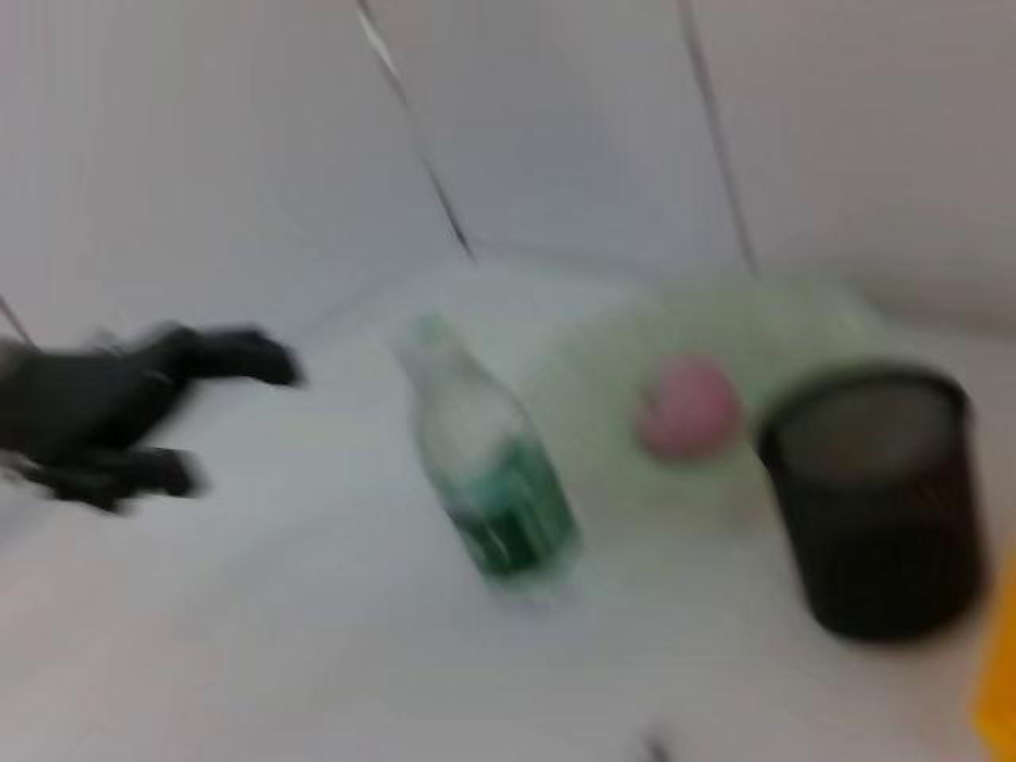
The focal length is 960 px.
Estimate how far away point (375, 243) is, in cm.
100.8
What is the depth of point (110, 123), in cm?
81.6
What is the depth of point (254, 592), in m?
0.575
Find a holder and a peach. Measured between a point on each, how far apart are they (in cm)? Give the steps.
Holder: at (881, 494), depth ≈ 37.8 cm
Peach: at (691, 405), depth ≈ 54.3 cm
Gap in the image plane ≈ 5.4 cm
Depth gap = 54.3 - 37.8 = 16.5 cm
Straight-line distance = √(gap in the image plane² + depth gap²) = √(5.4² + 16.5²) = 17.4 cm
